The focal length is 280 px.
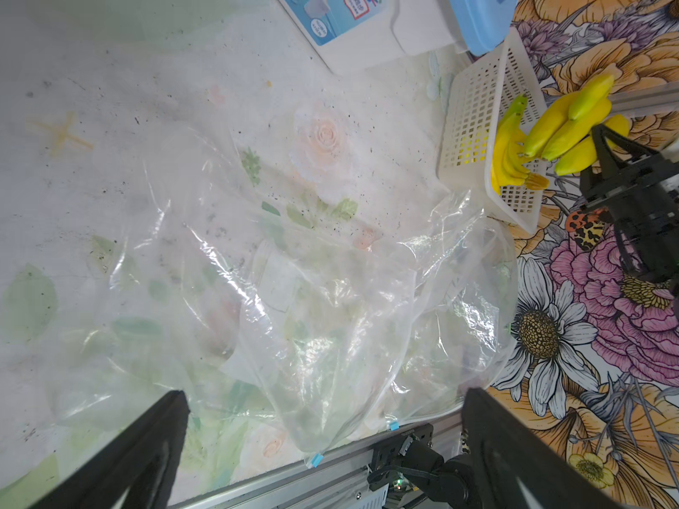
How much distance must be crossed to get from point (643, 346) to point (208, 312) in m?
0.81

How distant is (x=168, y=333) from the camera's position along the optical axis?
0.24m

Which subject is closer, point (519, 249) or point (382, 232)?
point (382, 232)

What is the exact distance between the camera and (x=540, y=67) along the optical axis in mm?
639

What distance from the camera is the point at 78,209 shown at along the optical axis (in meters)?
0.19

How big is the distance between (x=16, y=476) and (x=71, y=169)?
0.20 m

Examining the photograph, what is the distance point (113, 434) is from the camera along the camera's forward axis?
22.4 centimetres

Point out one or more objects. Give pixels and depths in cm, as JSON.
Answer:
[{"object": "bag", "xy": [318, 299], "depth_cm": 36.5}, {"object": "basket", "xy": [477, 110], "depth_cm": 48.1}]

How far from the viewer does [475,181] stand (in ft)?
1.53

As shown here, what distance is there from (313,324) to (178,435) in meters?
0.28

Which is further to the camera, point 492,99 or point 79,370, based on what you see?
point 492,99

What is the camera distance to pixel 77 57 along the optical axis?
18.4 centimetres

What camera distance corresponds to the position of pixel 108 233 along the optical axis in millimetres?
207

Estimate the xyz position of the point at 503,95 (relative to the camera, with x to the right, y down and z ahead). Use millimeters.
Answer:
(341, -310, 600)

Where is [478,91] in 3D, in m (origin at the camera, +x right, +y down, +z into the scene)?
(0.235, -0.261, 0.490)

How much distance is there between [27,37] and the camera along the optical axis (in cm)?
16.7

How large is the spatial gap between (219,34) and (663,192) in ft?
1.81

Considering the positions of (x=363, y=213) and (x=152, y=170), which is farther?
(x=363, y=213)
